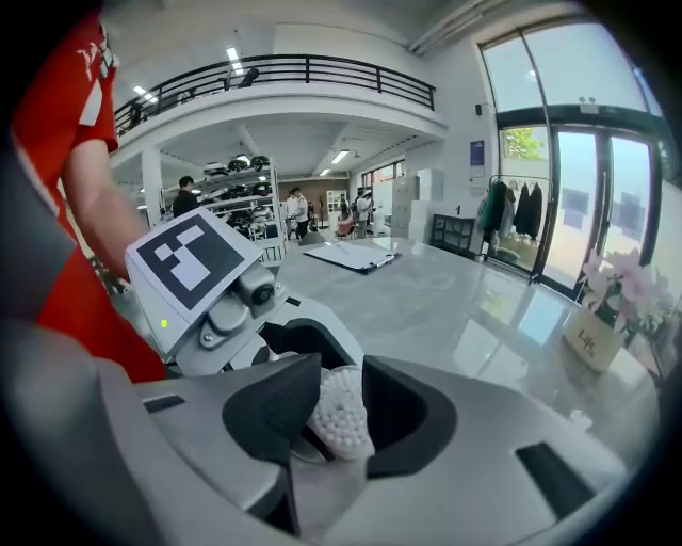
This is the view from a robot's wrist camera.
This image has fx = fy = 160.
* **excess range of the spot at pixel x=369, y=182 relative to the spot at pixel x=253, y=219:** 2.73 m
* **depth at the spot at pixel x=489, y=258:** 2.04 m
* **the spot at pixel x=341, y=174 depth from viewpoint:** 4.77 m
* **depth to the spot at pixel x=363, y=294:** 0.31 m
